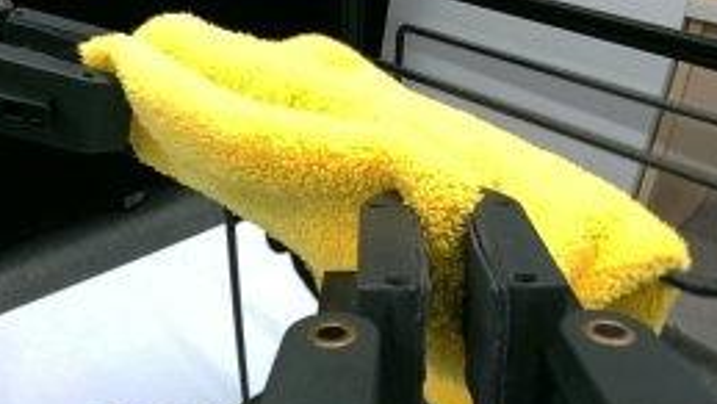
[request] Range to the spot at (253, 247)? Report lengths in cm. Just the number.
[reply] 57.8
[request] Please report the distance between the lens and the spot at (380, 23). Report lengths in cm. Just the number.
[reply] 154.6
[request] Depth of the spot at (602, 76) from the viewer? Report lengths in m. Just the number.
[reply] 1.361
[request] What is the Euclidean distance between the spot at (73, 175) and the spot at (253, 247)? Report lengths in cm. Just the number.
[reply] 122.9
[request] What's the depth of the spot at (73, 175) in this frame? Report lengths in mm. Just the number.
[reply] 1614
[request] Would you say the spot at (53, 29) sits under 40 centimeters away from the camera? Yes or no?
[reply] Yes.
